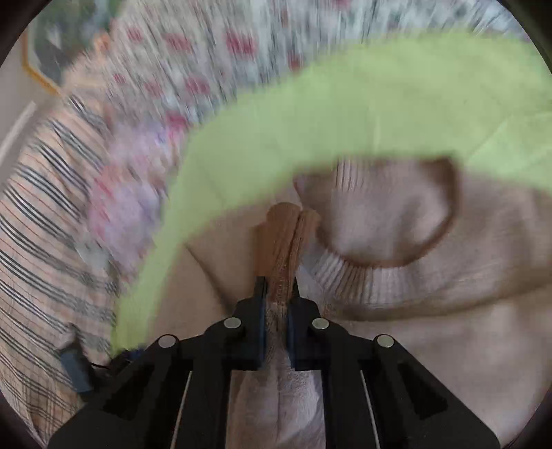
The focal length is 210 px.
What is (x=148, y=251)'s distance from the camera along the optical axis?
1.330 feet

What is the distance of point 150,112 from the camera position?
38.6cm

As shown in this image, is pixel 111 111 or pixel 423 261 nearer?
pixel 423 261

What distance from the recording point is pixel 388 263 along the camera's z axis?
0.406 feet

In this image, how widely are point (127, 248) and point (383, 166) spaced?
49.7 cm

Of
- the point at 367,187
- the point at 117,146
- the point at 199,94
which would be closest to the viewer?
the point at 367,187

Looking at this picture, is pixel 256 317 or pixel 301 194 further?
pixel 301 194

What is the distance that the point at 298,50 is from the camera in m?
0.208

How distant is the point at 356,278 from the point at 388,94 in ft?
0.556

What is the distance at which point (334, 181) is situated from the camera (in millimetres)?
155

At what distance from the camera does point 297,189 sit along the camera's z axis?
0.185m

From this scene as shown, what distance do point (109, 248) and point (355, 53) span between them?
1.923ft

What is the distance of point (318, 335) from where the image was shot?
0.074 meters

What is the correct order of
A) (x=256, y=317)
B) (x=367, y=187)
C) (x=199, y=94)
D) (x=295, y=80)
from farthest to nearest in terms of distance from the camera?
1. (x=199, y=94)
2. (x=295, y=80)
3. (x=367, y=187)
4. (x=256, y=317)

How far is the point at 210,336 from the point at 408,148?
0.179m

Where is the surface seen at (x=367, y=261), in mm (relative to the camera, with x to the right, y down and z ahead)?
(62, 23, 132)

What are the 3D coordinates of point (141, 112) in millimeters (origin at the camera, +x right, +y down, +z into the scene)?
(-324, -281, 389)

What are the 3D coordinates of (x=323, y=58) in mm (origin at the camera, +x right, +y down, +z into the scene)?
(61, -213, 199)

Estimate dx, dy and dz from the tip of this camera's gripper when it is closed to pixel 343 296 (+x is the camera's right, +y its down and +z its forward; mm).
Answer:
(45, 9, 2)

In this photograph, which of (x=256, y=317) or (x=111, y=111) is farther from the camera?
(x=111, y=111)

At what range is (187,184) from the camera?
36.5 centimetres

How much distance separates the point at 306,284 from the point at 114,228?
45.6cm

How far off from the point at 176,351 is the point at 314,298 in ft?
0.329

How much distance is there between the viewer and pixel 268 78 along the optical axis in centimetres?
26.1

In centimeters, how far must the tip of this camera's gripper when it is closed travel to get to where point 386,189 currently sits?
9.9

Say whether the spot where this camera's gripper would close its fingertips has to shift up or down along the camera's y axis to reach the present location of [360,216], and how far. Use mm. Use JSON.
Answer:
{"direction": "up", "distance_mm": 44}

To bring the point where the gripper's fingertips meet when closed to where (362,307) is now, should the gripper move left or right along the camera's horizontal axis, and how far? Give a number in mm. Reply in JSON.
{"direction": "right", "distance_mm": 55}
